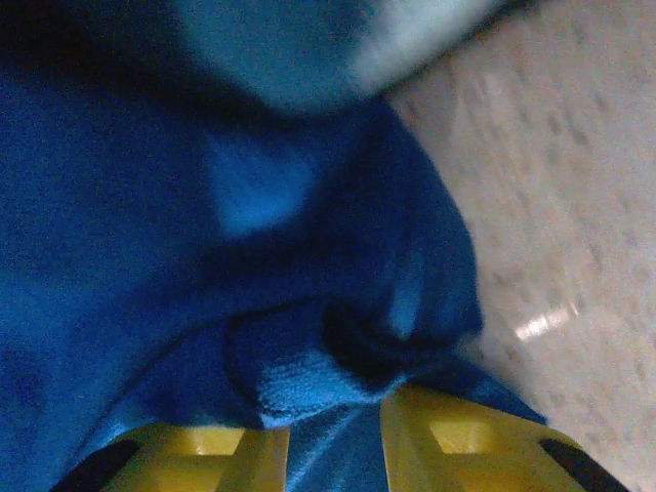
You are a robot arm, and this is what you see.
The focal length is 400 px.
Query: Estimate how far from the lens the blue cloth at (154, 255) is.
Result: 8.0 cm
Query: Estimate how far from the lens the point at (262, 55) is.
Result: 7.1 cm
Query: Estimate how far from the lens the point at (515, 214) is.
Result: 7.6 cm
Query: Estimate how far from the lens the point at (370, 111) is.
Result: 7.3 cm
Query: Estimate how far from the lens the point at (238, 193) is.
Result: 7.7 cm
